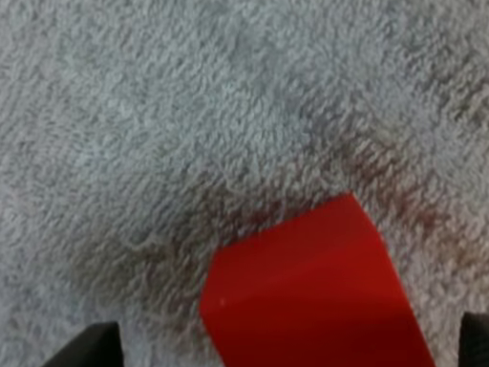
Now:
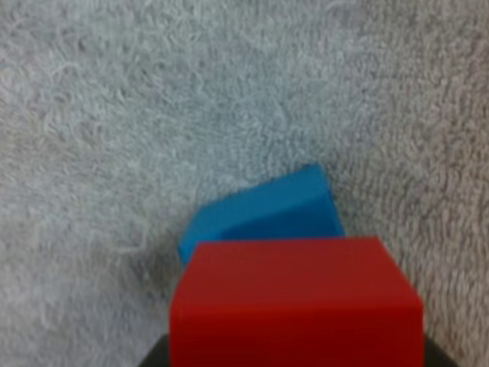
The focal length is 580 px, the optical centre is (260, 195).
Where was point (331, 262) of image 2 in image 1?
on the gripper
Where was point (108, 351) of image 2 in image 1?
out of view
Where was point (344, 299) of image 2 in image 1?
on the gripper
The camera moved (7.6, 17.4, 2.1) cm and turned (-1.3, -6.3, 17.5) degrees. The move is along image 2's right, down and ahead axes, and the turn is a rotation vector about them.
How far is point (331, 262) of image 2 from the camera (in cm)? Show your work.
Match in image 1: it moves with the camera, so can't triangulate
Estimated depth: about 10.4 cm
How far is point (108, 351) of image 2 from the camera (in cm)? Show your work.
Match in image 1: out of view, so can't triangulate
Estimated depth: about 19.2 cm
